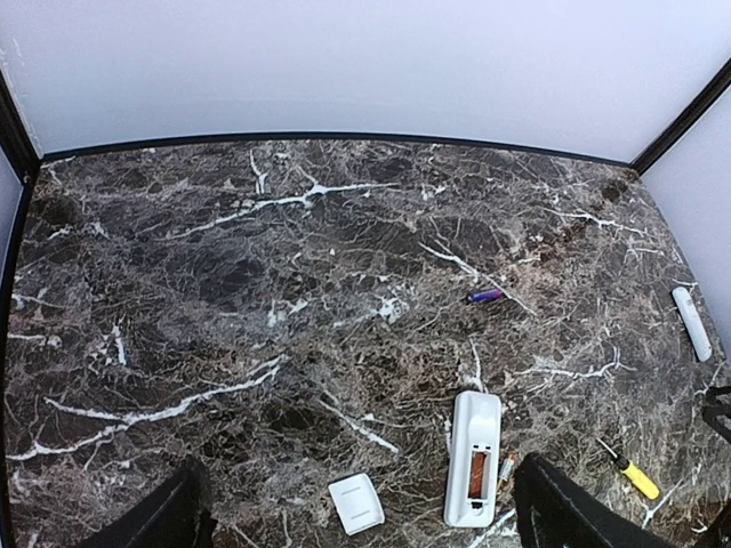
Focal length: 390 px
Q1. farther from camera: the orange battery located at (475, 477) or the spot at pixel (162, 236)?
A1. the spot at pixel (162, 236)

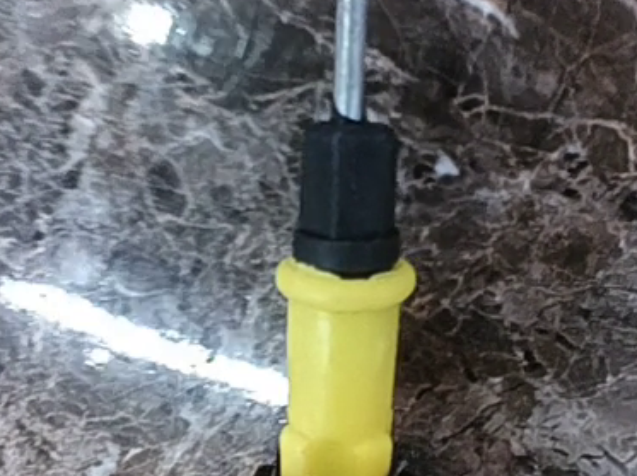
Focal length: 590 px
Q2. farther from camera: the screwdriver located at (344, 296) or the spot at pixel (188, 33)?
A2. the spot at pixel (188, 33)

